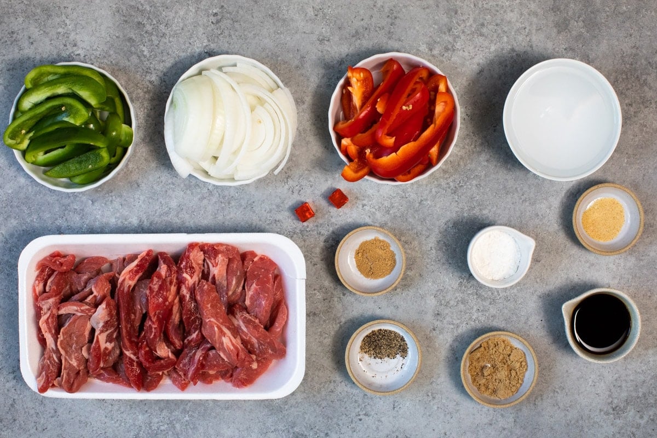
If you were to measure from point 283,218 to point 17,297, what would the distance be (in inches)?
55.6

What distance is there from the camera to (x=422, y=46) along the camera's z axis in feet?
8.29

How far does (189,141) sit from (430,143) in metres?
1.04

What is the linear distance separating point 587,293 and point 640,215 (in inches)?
17.5

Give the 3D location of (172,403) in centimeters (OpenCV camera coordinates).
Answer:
(-79, 93, 260)

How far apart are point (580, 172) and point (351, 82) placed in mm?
1139

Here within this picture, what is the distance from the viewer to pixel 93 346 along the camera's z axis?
235cm

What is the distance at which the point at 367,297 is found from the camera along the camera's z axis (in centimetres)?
256

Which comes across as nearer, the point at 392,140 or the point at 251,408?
the point at 392,140

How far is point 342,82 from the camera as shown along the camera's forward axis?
2352 millimetres

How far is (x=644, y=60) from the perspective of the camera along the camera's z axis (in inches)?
99.7

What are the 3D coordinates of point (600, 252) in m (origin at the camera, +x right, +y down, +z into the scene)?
(1.29, 0.16, 2.45)

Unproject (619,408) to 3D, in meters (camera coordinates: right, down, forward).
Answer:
(1.46, 0.95, 2.59)

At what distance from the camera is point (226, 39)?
2535mm

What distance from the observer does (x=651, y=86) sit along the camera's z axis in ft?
8.32

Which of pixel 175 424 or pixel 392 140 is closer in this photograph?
pixel 392 140

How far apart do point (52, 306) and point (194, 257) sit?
688mm

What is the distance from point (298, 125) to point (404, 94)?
1.92 ft

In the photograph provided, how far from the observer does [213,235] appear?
7.80ft

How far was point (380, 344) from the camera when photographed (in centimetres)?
251
